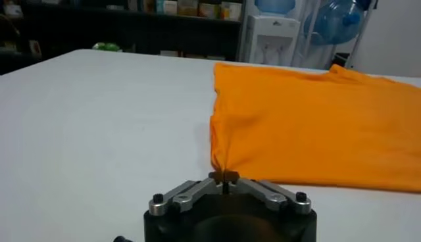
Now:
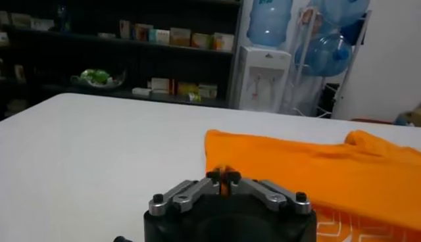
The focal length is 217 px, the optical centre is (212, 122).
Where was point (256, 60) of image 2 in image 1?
[263, 28]
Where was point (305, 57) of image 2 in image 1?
[314, 25]
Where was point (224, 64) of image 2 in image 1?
[232, 34]
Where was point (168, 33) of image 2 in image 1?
[175, 3]
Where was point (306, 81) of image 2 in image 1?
[316, 52]
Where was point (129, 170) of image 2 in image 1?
[147, 99]
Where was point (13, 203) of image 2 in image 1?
[55, 114]
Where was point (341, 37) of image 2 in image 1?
[353, 1]
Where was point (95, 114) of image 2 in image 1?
[112, 64]
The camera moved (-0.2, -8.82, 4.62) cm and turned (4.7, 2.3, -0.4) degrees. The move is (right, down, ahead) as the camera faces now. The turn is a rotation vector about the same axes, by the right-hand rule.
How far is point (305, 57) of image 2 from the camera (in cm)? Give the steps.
Match in image 1: (314, 25)
Lens distortion: small
Without the rotation = (314, 25) rotated by (-4.7, -2.3, 0.4) degrees = (301, 48)
Shift in y = 48 - 57 = -9 px, too small to triangulate
Depth ≈ 147.9 cm
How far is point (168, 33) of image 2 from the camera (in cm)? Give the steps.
Match in image 1: (175, 3)
Lens distortion: small
Without the rotation = (175, 3) rotated by (-4.7, -2.3, 0.4) degrees = (168, 24)
Shift in y = 24 - 33 = -9 px, too small to triangulate
Depth ≈ 158.5 cm
